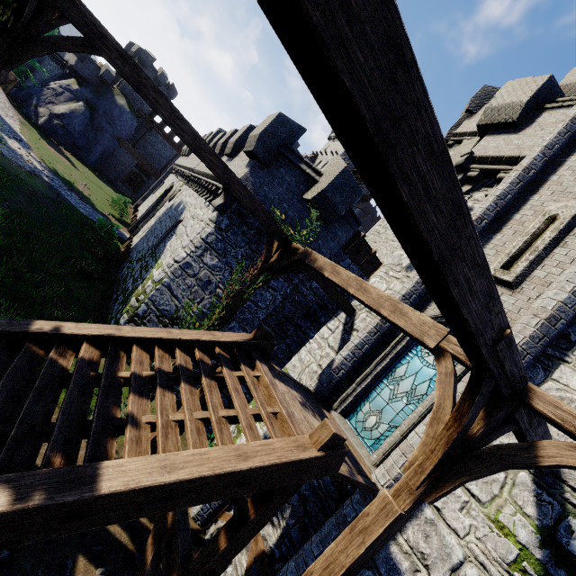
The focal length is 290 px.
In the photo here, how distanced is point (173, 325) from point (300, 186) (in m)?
7.56

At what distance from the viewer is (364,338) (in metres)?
8.18

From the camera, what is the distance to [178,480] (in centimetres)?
320

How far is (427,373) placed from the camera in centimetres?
725

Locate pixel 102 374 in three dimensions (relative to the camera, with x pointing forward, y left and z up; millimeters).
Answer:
(4520, 2917, -1363)

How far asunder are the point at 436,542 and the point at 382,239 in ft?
43.9

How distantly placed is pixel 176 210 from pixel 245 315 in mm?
10695

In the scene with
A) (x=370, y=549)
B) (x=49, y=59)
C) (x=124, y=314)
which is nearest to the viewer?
(x=370, y=549)

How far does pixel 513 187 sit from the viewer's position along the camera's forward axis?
8.16 m

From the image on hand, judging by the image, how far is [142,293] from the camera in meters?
12.3

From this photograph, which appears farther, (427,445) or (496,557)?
(496,557)

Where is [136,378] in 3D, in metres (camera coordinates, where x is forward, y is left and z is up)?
(4.68, 2.46, -1.47)

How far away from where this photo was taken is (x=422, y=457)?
9.93 feet

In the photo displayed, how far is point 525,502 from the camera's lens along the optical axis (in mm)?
4887

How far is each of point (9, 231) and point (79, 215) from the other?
9.73 m

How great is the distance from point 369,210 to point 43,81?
178 feet

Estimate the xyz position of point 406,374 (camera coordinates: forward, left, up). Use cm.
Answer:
(757, -311, -228)

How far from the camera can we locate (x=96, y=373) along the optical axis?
4609mm

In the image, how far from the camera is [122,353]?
5.28m

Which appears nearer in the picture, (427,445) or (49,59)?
(427,445)

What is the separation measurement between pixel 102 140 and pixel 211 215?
39.3 m

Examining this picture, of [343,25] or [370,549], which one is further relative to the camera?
[370,549]

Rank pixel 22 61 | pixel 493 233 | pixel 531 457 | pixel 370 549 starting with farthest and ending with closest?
pixel 493 233 → pixel 22 61 → pixel 370 549 → pixel 531 457
